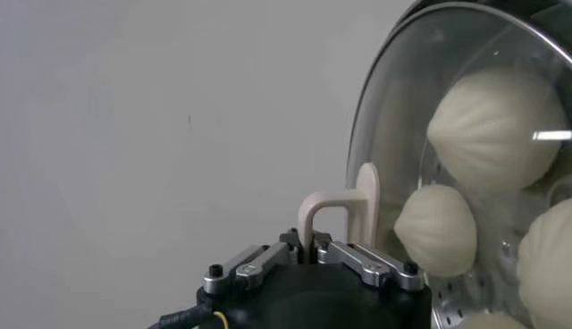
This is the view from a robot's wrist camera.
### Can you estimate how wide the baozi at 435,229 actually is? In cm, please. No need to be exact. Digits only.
6

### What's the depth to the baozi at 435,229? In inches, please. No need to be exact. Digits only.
9

